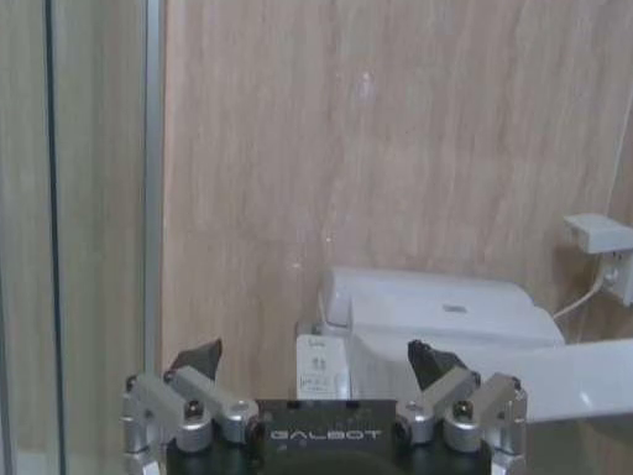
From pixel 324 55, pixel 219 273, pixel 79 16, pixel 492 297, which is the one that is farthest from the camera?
pixel 219 273

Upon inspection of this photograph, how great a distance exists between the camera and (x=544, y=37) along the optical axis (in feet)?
2.963

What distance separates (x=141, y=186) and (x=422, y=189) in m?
0.627

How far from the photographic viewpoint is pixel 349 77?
2.875ft

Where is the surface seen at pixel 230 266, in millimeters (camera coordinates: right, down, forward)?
(-202, 51, 931)

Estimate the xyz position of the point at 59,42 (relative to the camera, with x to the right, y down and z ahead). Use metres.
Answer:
(-0.349, -0.198, 0.525)

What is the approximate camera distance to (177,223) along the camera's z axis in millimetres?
902

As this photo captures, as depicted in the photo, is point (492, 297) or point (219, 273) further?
point (219, 273)

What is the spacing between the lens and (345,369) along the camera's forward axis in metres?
0.666

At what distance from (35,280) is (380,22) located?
72.6cm

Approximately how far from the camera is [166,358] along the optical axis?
95.1 cm

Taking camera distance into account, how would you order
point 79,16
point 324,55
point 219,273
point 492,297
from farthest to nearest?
point 219,273 > point 324,55 > point 492,297 > point 79,16

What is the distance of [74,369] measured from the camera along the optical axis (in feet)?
1.926

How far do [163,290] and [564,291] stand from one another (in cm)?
98.3

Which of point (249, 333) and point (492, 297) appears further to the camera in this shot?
point (249, 333)

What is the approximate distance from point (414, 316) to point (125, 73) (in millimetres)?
638

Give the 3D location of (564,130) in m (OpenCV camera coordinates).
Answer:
(0.578, -0.188, 0.951)

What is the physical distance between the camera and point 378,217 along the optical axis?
94.6 cm

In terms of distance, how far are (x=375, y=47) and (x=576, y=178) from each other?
0.546m

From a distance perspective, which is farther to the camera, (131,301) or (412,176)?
(412,176)

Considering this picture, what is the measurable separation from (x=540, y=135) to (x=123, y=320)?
0.990 meters

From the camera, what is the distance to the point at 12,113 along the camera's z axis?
19.08 inches

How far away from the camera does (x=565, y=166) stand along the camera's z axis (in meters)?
0.968
